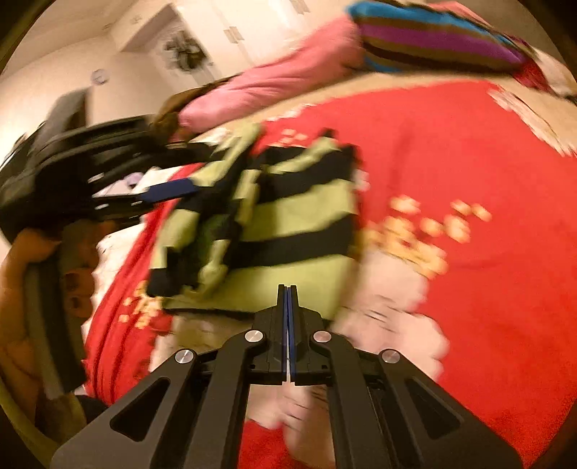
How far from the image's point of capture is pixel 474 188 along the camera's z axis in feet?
0.504

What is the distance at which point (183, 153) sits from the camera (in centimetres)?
14.6

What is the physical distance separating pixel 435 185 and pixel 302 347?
0.199m

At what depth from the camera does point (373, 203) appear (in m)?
0.202

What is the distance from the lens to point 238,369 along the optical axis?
5.9cm

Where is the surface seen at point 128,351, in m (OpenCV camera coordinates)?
(-0.218, 0.158, 0.217)

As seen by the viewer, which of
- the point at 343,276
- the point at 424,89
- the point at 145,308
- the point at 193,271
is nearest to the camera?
the point at 343,276

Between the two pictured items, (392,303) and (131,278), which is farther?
(131,278)

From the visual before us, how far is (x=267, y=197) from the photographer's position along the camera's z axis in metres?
0.232

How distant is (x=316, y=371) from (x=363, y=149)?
276 mm

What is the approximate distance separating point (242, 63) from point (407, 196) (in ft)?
8.867

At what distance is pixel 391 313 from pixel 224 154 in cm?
23.2

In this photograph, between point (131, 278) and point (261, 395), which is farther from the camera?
point (131, 278)

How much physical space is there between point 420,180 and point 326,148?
113 millimetres

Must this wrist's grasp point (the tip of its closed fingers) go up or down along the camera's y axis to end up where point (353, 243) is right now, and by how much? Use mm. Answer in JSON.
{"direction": "up", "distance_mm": 32}

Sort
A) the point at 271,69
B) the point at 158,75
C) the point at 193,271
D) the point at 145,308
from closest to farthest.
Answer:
the point at 193,271
the point at 145,308
the point at 271,69
the point at 158,75

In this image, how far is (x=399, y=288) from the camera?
136 mm

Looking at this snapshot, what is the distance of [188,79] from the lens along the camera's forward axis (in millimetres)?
2481

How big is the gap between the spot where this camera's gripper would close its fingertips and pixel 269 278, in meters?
0.048

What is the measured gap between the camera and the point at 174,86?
254.6 centimetres

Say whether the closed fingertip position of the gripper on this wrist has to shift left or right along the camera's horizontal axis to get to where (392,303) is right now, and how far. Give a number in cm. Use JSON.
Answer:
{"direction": "right", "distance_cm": 6.9}

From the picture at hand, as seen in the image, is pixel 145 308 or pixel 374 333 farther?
pixel 145 308

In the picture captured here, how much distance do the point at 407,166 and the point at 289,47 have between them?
254.8 cm

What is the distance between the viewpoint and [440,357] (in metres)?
0.093

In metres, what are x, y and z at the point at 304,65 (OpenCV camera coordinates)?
(0.061, -0.579, 0.581)

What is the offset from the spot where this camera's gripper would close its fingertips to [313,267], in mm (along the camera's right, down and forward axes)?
(19, -14, 37)

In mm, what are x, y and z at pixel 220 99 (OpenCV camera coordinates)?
(-281, -587, 783)
